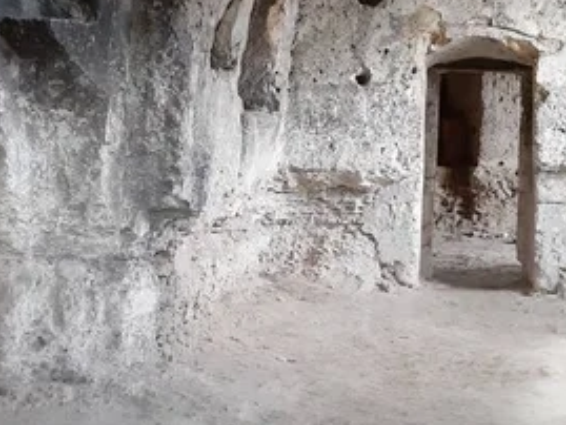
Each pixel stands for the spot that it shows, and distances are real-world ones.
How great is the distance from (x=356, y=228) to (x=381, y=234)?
0.15 meters

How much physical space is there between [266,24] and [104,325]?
2.04m

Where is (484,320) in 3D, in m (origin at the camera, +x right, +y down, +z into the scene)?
(1.07, 0.57, 5.55)

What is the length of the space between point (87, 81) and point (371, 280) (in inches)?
120

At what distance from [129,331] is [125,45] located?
1.10 m

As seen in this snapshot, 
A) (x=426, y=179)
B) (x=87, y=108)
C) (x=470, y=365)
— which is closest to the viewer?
(x=87, y=108)

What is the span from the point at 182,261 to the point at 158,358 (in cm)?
87

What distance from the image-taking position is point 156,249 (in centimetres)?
397

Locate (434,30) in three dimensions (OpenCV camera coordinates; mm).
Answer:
(889, -1082, 5994)

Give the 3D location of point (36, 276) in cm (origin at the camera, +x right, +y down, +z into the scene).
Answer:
(-93, 24, 369)

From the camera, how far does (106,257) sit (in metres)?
3.75

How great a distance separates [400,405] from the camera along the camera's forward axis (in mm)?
3978

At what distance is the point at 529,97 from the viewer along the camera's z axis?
6.60 m

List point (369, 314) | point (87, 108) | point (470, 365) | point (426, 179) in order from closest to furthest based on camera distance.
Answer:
1. point (87, 108)
2. point (470, 365)
3. point (369, 314)
4. point (426, 179)

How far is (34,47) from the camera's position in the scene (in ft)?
11.2

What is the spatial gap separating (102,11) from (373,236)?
3.06 metres

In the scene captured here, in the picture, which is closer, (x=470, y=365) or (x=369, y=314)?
(x=470, y=365)

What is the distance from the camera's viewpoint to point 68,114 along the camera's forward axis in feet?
11.7

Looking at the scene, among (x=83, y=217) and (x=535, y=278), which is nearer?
(x=83, y=217)

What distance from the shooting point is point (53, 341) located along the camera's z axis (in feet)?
12.2

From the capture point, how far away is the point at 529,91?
657 centimetres

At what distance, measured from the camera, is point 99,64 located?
350cm

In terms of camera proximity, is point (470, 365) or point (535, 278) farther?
point (535, 278)
